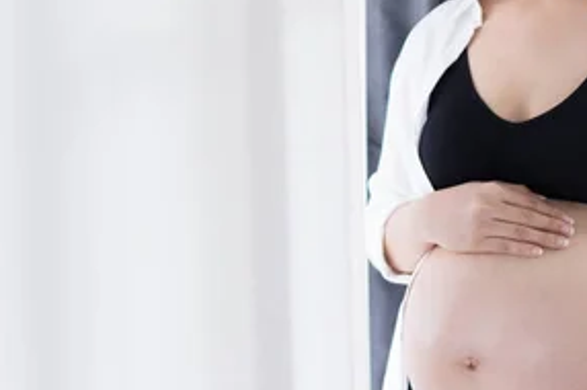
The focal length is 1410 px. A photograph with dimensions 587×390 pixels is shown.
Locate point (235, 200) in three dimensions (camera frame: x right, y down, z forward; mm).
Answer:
(-47, 4, 1124)

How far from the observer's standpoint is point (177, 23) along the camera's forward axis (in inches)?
40.6

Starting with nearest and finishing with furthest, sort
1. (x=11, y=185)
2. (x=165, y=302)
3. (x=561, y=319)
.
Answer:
(x=11, y=185)
(x=165, y=302)
(x=561, y=319)

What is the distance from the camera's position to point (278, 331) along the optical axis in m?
1.20

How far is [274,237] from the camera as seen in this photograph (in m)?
1.19

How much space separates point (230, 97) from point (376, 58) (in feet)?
3.26

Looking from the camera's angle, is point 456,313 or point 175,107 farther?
point 456,313

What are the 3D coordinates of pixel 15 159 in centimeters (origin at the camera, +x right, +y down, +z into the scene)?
(-17, -2, 86)

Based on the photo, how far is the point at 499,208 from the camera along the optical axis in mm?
1534

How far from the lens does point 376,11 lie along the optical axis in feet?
6.88

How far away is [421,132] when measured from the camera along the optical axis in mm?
1718

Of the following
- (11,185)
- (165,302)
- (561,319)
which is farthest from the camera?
(561,319)

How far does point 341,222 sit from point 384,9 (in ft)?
2.87

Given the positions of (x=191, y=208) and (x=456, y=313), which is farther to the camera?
(x=456, y=313)

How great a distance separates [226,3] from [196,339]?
0.86ft

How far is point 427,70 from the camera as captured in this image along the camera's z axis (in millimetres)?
1720

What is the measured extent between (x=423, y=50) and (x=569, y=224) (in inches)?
13.1

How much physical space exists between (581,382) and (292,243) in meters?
0.46

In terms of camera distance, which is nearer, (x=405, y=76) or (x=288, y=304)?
(x=288, y=304)

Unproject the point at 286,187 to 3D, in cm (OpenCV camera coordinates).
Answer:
(-1, -1, 119)

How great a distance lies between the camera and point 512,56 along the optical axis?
5.36ft

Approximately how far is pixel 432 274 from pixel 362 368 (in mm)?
268

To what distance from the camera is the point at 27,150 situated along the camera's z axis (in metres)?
0.88
